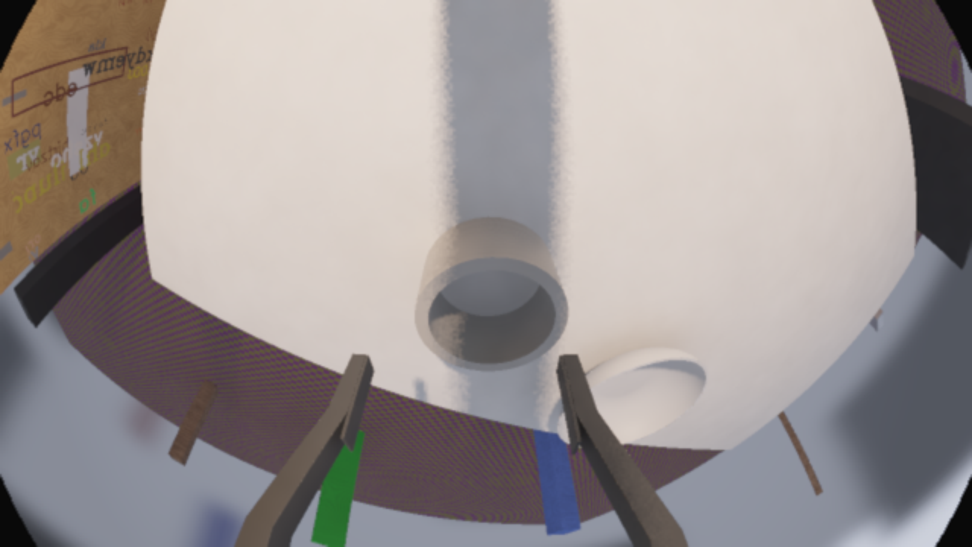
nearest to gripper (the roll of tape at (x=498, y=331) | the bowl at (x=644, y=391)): roll of tape
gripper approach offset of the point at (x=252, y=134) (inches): 3.7
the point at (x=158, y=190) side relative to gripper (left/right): left
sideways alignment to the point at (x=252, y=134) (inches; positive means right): -5.5
